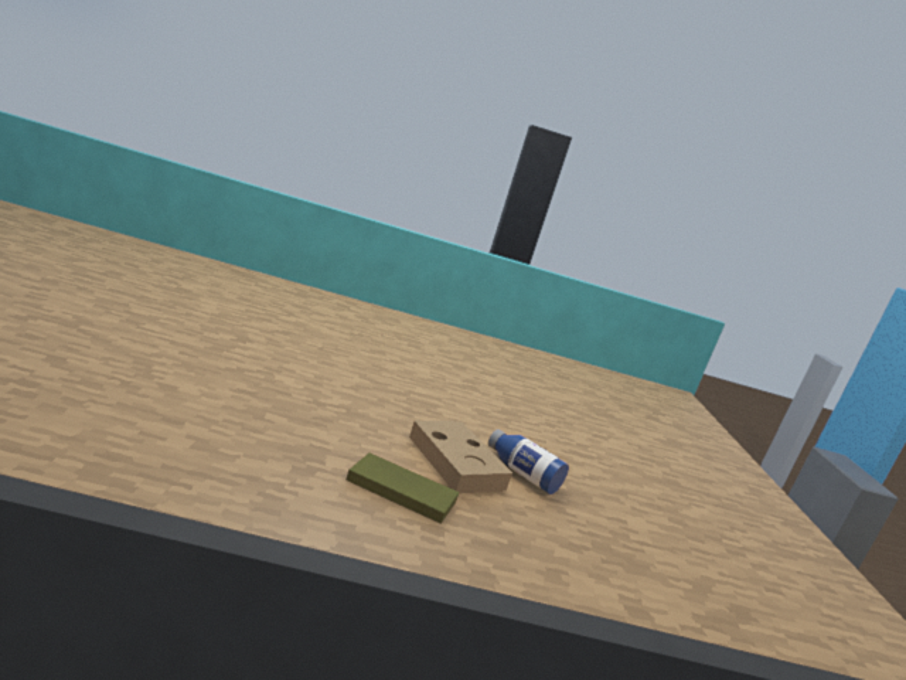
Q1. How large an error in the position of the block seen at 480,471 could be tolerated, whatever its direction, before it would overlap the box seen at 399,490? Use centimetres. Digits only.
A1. 2

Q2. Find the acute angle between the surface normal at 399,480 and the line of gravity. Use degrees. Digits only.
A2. 0

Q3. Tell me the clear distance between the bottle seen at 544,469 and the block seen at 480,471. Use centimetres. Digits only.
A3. 2

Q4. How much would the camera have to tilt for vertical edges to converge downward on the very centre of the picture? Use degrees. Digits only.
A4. 73

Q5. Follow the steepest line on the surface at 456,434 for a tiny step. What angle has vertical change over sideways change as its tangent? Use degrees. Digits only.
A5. 0

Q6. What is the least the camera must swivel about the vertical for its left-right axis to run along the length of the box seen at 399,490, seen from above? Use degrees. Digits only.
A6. 19

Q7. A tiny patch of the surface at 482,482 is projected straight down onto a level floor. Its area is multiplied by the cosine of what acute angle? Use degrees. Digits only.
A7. 90

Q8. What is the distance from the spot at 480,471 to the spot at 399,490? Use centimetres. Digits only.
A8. 13

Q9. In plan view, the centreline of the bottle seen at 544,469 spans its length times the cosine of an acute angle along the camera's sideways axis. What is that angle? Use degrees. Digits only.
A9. 41

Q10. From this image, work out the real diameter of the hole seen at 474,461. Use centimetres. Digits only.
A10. 3

